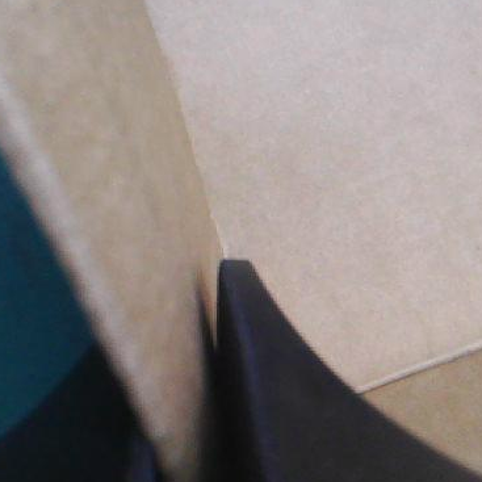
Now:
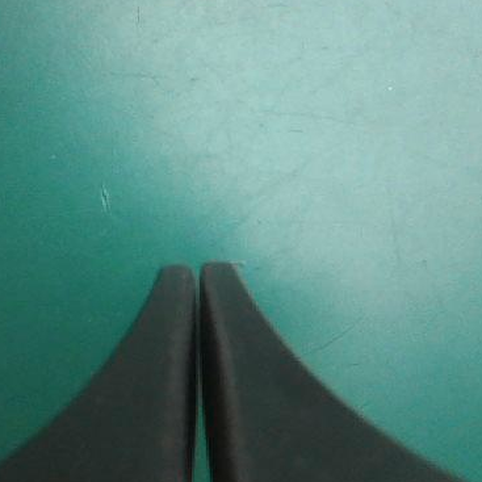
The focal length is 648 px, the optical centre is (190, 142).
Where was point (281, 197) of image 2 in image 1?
out of view
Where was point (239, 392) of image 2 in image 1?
on the gripper
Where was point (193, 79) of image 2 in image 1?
out of view
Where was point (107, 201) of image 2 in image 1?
out of view
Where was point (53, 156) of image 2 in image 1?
out of view
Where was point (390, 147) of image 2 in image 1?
out of view
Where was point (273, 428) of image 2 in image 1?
on the gripper
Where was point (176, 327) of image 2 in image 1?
on the gripper
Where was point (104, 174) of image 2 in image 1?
out of view
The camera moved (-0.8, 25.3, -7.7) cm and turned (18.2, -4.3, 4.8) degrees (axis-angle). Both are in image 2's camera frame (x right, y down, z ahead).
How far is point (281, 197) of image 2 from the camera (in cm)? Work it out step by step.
Same point in image 1: out of view, so can't triangulate
Depth by eye ≈ 23.1 cm
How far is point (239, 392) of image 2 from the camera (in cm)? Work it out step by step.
Same point in image 1: it moves with the camera, so can't triangulate
Depth by eye ≈ 7.6 cm
